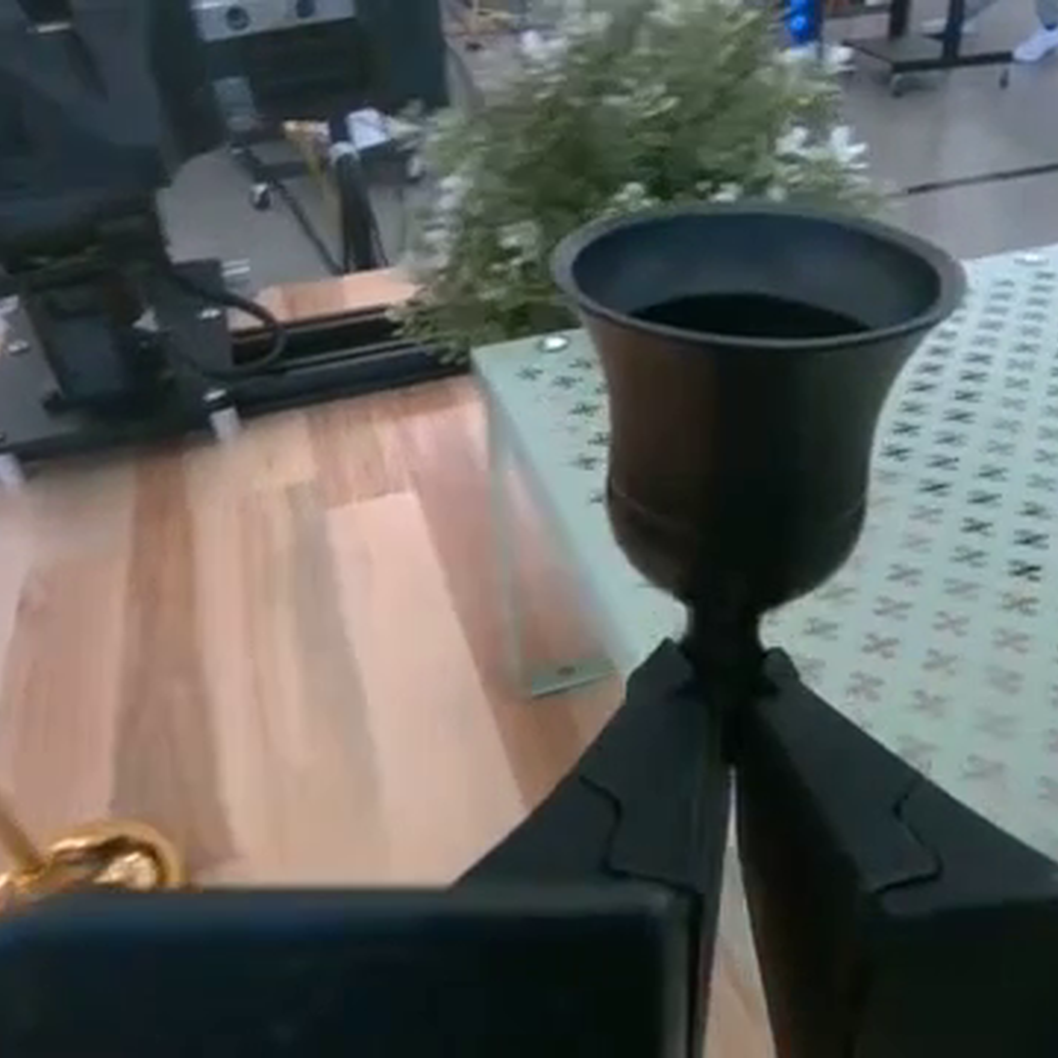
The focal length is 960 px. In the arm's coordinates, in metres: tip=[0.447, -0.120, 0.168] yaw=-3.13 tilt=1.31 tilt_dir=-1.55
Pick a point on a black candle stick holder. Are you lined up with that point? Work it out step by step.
Black candle stick holder: pixel (756, 383)
Spot straight below the gripper: (718, 695)
Offset right in the picture ~ 0.002 m
Offset up in the picture ~ -0.005 m (measured in the arm's xy plane; from this camera angle, the point appears above the landing spot)
Picture right, in the arm's axes = (cos(yaw), sin(yaw)) = (cos(-3.13), sin(-3.13)) = (-1.000, -0.012)
Picture up, in the arm's axes = (-sin(yaw), cos(yaw)) = (0.012, -1.000)
Move = offset right * picture right + offset up * picture up = 0.002 * (-1.000, -0.012) + (-0.005) * (0.012, -1.000) = (-0.002, 0.005) m
New position = tip + move = (0.447, -0.120) + (-0.002, 0.005) = (0.445, -0.115) m
Distance to move = sqrt((-0.002)**2 + 0.005**2) = 0.005 m
Lined up (within 0.02 m)? 0.005 < 0.02, so yes
